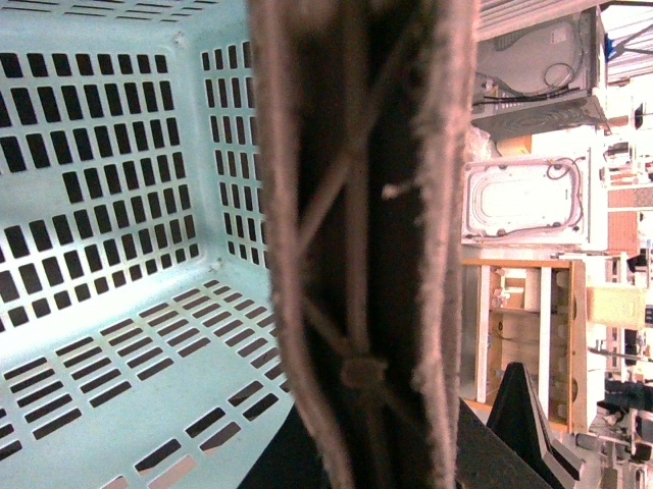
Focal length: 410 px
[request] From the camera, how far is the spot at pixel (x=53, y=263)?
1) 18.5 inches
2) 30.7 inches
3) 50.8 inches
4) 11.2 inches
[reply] 4) 11.2 inches
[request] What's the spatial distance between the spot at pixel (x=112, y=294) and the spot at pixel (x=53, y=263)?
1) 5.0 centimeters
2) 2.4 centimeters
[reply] 1) 5.0 centimeters
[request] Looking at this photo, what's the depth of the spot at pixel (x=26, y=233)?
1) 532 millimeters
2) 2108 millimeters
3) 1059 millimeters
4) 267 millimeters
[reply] 4) 267 millimeters
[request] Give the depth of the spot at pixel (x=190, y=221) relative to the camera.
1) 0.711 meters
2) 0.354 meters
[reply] 2) 0.354 meters
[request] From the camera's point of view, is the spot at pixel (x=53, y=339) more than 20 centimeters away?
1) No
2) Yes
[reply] 2) Yes
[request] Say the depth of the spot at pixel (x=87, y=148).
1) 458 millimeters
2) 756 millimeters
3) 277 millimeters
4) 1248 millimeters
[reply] 3) 277 millimeters
